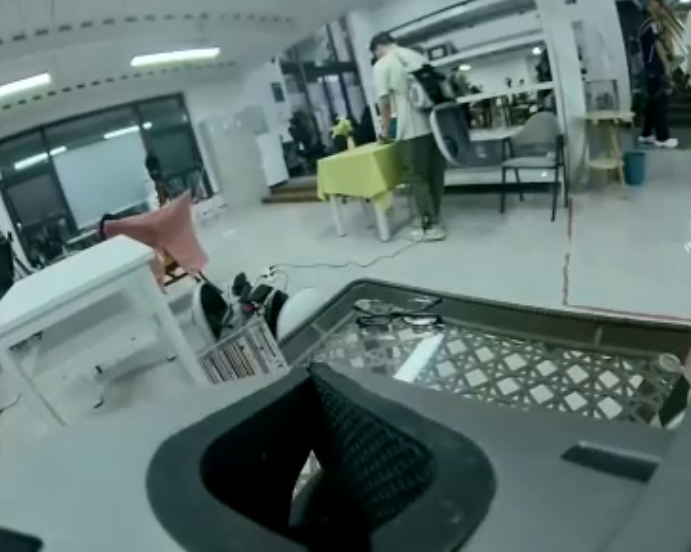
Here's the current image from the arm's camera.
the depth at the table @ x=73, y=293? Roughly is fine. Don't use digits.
Two feet
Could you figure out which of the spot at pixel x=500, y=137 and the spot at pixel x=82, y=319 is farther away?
The spot at pixel x=500, y=137
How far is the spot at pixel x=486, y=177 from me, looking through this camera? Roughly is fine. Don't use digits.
Nine feet
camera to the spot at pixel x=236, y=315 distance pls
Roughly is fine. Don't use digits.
Four feet
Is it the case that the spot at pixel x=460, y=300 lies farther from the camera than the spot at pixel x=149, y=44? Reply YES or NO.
NO
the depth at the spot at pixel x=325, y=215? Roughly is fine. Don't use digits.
Eleven feet
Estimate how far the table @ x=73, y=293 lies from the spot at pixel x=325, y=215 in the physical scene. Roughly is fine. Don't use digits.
Ten feet
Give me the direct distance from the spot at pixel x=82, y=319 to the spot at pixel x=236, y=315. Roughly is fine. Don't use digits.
Two feet
